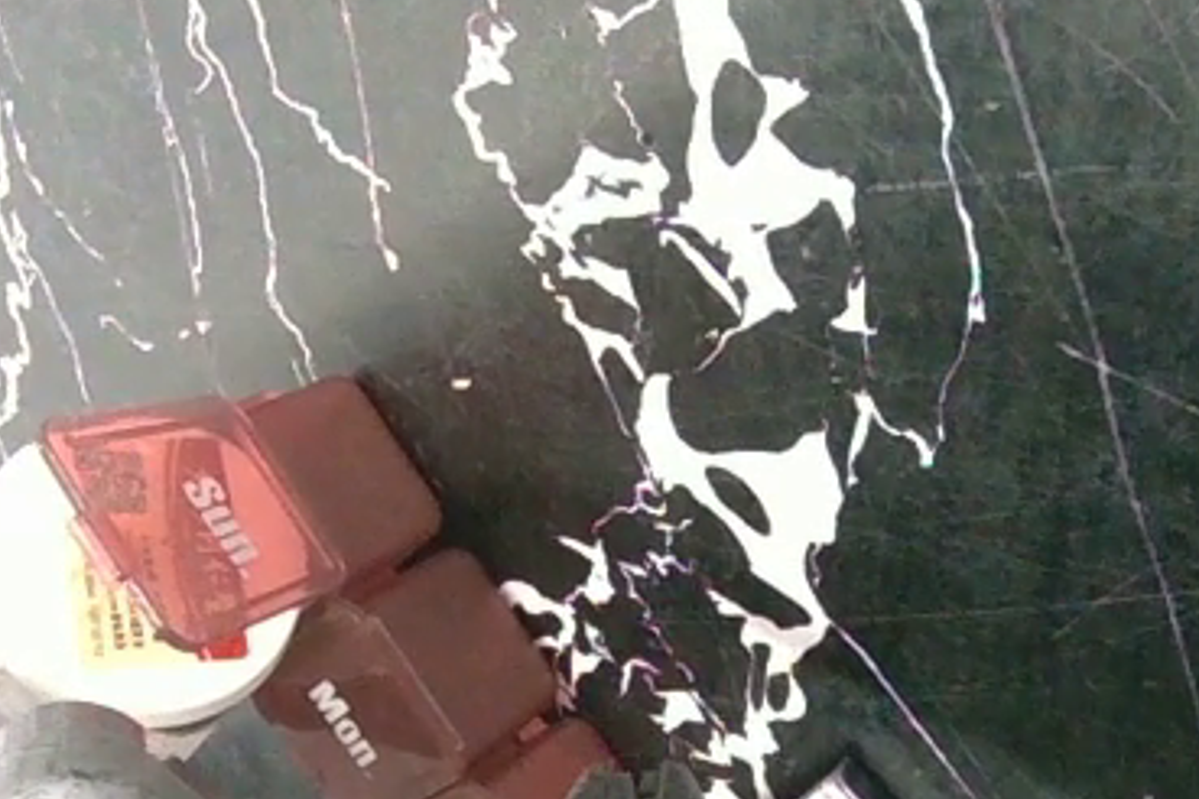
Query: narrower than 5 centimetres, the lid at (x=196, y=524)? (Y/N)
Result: Y
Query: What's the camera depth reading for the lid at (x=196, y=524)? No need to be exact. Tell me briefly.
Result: Estimated at 17 centimetres.
